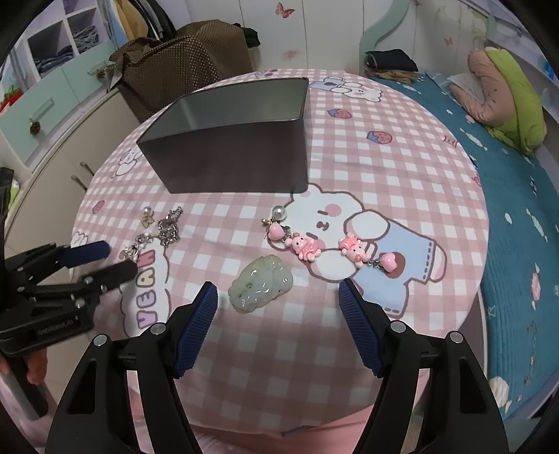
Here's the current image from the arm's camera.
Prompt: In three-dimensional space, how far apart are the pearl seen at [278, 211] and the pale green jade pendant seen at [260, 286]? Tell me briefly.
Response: roughly 56 millimeters

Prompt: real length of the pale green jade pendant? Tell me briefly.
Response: 46 millimeters.

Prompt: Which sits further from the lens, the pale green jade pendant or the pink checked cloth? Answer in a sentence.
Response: I'd go with the pink checked cloth.

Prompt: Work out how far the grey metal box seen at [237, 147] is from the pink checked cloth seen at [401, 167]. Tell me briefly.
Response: ~154 millimeters

